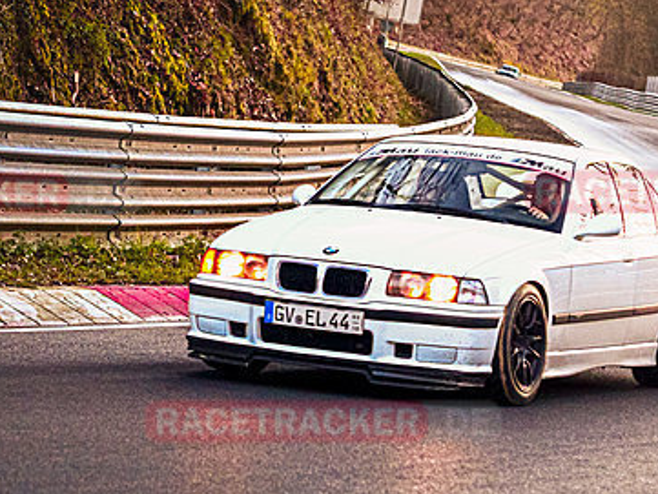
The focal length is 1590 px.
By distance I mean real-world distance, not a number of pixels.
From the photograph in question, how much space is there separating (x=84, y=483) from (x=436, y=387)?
9.17ft

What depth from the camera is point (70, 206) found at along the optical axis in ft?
42.7

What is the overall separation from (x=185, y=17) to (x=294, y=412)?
515 inches

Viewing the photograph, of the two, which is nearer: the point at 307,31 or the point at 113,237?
the point at 113,237

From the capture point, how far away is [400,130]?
1954 cm

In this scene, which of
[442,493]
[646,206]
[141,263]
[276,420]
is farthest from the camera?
[141,263]

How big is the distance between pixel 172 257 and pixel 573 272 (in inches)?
215

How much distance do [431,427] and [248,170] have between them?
7814mm

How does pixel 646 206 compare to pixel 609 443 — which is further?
pixel 646 206

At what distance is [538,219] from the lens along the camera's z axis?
9.67 m

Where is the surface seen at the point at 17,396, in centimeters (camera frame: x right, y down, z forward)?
(-155, 74, 791)

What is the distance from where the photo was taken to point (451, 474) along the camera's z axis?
276 inches

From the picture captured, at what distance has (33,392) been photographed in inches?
317

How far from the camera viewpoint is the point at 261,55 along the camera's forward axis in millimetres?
22733

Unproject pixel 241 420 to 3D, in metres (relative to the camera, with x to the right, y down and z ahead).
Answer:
(-0.43, 0.85, 7.85)

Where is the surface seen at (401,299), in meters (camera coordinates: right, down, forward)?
(0.39, 0.28, 8.44)

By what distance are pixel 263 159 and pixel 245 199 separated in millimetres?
483

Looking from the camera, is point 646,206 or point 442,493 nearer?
point 442,493

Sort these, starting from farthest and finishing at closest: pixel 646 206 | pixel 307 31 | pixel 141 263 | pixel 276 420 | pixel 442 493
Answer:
pixel 307 31 > pixel 141 263 > pixel 646 206 > pixel 276 420 > pixel 442 493

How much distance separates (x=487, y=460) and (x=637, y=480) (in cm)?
69

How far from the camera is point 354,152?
59.9 feet

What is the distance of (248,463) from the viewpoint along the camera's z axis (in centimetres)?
688

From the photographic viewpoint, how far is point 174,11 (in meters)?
20.3
